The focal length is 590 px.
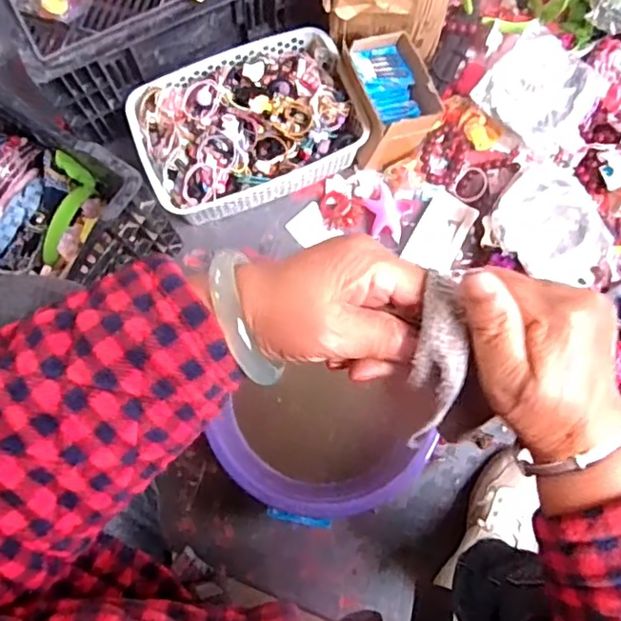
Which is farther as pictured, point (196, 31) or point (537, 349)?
point (196, 31)

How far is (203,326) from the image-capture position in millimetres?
279

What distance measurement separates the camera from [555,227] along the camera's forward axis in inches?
31.56

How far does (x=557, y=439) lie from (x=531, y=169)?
61.7 centimetres

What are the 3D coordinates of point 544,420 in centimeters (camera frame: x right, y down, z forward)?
(10.8, 5.1, 27.2)

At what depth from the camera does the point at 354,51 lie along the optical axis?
0.782 metres

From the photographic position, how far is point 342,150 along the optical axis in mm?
807

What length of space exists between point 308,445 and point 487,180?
2.068 feet

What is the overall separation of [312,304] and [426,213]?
2.037 ft

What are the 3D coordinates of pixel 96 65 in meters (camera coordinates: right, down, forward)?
(-0.265, -0.304, 0.728)

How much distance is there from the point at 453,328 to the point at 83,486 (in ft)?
0.629

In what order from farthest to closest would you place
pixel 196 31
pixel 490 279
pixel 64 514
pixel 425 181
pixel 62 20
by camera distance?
pixel 425 181 > pixel 196 31 > pixel 62 20 > pixel 64 514 > pixel 490 279

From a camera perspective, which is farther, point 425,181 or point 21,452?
point 425,181

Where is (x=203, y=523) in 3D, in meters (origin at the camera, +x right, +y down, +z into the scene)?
(-0.144, 0.286, 0.789)

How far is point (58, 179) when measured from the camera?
70.6 cm

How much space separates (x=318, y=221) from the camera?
857 mm

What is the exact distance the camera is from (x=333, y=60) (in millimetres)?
808

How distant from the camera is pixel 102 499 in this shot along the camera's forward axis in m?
0.291

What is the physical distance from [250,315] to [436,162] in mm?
637

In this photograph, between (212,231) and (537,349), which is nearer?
(537,349)

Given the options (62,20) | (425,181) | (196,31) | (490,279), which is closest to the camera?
(490,279)

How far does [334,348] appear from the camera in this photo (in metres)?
0.273

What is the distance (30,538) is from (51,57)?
0.613 metres
